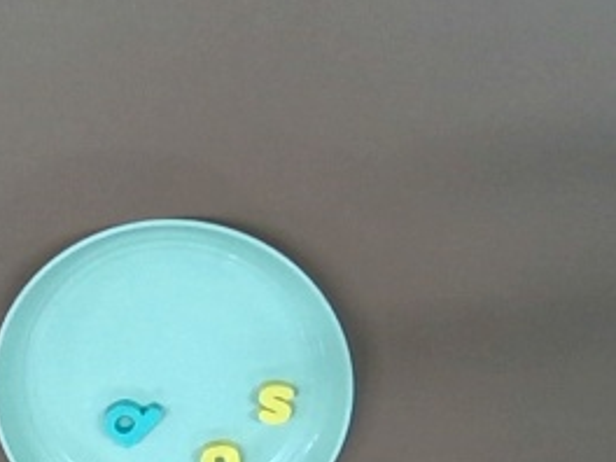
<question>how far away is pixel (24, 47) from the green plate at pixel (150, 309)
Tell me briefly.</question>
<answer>6.0 in</answer>
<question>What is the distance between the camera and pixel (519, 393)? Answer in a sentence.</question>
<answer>I'd estimate 21.0 in.</answer>
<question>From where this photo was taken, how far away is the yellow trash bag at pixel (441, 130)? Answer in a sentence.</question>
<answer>I can't spot any yellow trash bag.</answer>
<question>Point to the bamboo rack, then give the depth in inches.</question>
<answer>There isn't a bamboo rack in this view.</answer>
